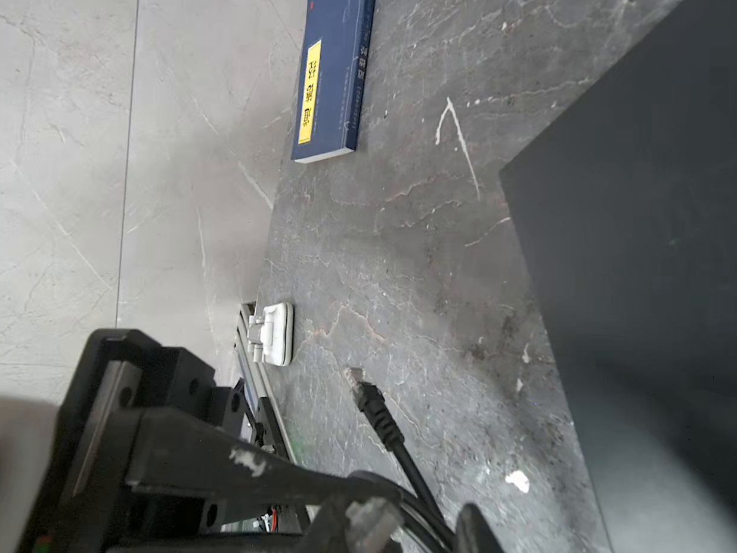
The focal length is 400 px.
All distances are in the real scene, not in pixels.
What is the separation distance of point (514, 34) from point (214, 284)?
59.1 centimetres

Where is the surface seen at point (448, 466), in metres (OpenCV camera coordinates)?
(0.043, 0.096, 0.209)

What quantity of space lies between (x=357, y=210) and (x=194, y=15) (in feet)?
1.284

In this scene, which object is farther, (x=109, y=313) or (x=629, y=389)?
(x=109, y=313)

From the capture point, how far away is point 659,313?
0.339 ft

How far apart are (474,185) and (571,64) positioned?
0.220 ft

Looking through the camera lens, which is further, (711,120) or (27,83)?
(27,83)

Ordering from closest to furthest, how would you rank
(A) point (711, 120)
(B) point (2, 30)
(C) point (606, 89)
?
(A) point (711, 120), (C) point (606, 89), (B) point (2, 30)

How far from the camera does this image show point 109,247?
59.7 cm

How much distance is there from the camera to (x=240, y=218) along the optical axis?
2.145 ft

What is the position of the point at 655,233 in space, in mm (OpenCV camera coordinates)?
(80, -11, 106)

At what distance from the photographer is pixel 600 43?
0.507ft

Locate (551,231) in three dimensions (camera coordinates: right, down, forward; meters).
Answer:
(0.064, -0.015, 0.137)

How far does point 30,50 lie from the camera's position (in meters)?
0.495

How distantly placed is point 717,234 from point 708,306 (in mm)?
17

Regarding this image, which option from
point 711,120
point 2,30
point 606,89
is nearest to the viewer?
point 711,120

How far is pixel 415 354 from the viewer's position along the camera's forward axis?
0.802 ft

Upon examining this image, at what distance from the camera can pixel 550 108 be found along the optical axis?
172 mm

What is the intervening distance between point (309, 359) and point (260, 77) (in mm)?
401

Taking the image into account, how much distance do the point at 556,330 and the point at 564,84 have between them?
103mm

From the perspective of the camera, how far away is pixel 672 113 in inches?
4.15

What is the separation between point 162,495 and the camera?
0.394 ft

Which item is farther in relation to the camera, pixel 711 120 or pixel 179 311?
pixel 179 311
